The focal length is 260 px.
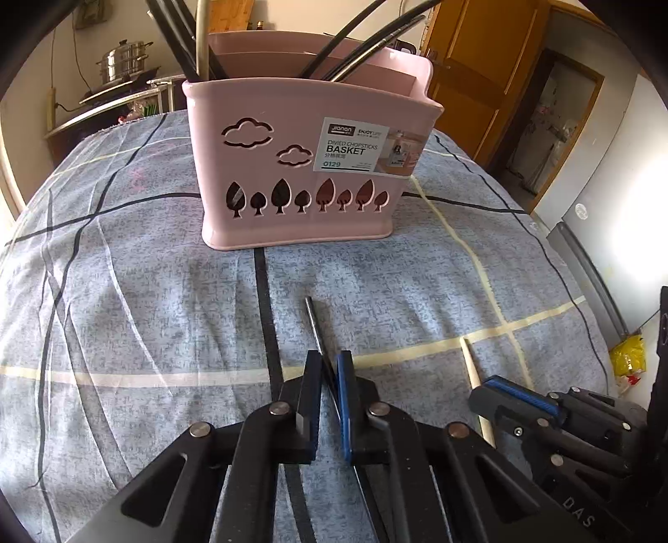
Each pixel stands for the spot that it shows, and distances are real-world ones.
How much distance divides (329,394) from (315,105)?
142 millimetres

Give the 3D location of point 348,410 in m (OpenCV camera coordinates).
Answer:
(0.006, 0.039, 0.079)

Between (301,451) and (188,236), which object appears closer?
(301,451)

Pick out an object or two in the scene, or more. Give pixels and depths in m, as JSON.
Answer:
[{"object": "pink basket", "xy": [301, 167], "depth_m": 0.132}, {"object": "black chopstick", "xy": [314, 320], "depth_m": 0.140}]

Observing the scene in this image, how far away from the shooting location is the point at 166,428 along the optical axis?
0.091m

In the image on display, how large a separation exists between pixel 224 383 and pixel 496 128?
1.934m

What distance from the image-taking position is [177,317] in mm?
124

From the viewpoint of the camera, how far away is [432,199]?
0.245m

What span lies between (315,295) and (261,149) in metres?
0.088

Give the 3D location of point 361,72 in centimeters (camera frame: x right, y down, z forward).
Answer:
(2.0, -14.3, 12.0)

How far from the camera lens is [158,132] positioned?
0.259 meters

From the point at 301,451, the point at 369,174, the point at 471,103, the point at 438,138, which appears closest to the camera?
the point at 301,451

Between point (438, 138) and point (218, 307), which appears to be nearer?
point (218, 307)

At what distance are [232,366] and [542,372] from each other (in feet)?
0.726

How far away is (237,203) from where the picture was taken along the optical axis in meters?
0.142

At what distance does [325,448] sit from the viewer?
10.3cm

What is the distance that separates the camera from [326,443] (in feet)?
0.344

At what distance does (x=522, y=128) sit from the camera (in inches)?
73.88
